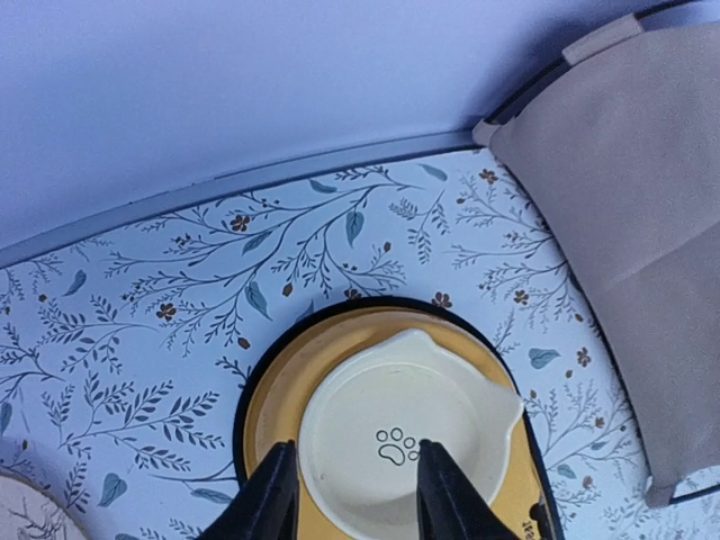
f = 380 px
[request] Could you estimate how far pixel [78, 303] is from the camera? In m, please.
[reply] approximately 0.256 m
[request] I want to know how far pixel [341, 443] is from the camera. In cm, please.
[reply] approximately 22.1 cm
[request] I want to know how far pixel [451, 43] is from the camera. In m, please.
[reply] approximately 0.274 m
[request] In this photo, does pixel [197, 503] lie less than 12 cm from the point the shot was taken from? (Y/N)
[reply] N
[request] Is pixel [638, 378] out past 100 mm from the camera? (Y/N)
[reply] Y
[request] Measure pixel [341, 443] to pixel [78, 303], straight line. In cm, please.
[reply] approximately 23.5 cm
